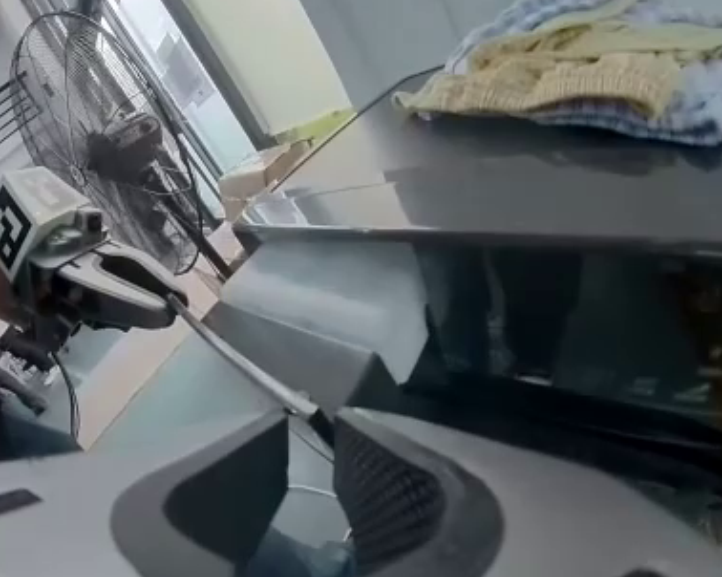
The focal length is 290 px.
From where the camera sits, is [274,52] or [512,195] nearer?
[512,195]

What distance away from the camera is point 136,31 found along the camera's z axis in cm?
119.5

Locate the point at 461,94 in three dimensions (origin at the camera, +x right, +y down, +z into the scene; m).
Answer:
(0.076, -0.136, 0.179)

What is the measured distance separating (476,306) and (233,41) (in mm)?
1789

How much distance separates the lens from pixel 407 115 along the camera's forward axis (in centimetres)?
28.0

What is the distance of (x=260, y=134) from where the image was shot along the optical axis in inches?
61.36

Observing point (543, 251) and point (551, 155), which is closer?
point (543, 251)

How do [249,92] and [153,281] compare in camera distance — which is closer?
[153,281]

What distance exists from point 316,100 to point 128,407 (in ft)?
6.993

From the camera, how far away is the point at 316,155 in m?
0.316

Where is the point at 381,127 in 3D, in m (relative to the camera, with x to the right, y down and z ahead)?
(0.026, -0.174, 0.288)

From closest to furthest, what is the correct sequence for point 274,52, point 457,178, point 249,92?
point 457,178, point 274,52, point 249,92

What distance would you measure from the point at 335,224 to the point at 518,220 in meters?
0.100

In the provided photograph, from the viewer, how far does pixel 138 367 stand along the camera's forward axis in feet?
5.508

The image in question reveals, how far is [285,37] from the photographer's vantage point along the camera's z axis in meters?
1.026

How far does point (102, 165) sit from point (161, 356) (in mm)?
1565

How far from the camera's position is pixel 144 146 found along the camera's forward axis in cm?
54.9

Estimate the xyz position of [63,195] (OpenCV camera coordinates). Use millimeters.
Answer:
(-260, -80, 166)

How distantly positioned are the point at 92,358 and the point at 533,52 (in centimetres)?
347.2

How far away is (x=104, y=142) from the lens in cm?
49.8

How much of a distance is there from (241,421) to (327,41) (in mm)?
1007

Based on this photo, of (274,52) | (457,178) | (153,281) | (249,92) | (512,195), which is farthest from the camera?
(249,92)

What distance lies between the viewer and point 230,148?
5.955ft
